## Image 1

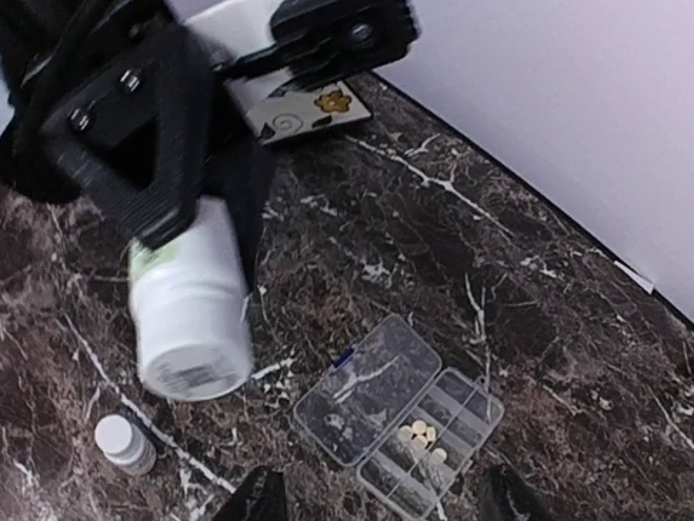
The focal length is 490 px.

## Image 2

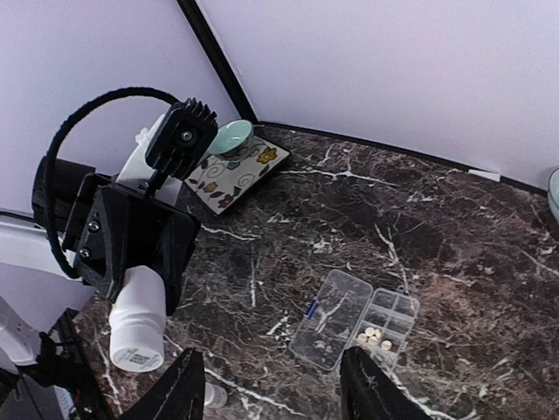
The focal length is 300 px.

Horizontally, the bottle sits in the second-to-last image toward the left.
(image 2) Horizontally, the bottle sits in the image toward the left.
